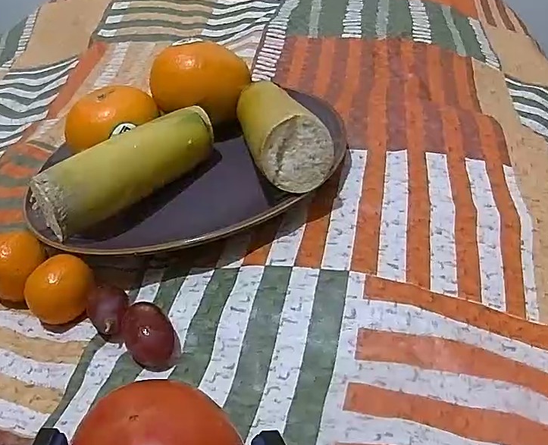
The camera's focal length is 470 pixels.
Give me the range from the camera to pixel (207, 215). -> 23.8 centimetres.
Give me the range from the camera to pixel (434, 144). -> 27.1 centimetres.
Give me the range from the camera to pixel (320, 274). -> 19.6 centimetres.
Give me the range from the camera to pixel (443, 52). -> 38.4 centimetres.
Give me the range from the camera to pixel (10, 158). -> 31.9 centimetres.
